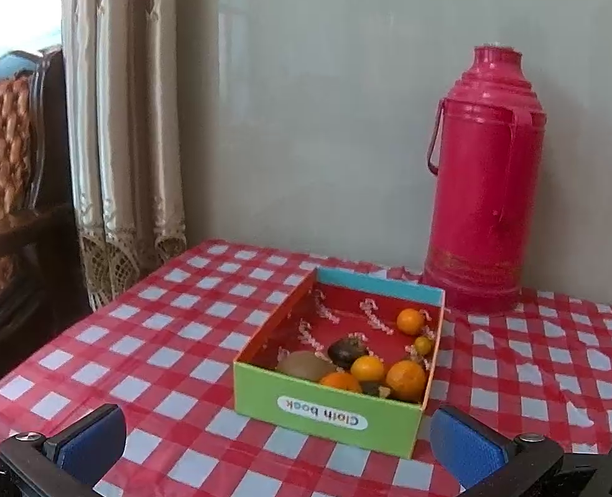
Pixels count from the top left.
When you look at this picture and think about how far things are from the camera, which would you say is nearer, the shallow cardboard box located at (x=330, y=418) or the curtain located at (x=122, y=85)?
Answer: the shallow cardboard box
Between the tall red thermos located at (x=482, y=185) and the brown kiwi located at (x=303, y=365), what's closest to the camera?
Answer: the brown kiwi
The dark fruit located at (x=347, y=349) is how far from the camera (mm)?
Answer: roughly 464 millimetres
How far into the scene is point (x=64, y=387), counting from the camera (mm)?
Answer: roughly 405 millimetres
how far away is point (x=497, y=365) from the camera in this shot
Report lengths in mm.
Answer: roughly 486 millimetres
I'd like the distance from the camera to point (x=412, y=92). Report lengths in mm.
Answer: roughly 690 millimetres
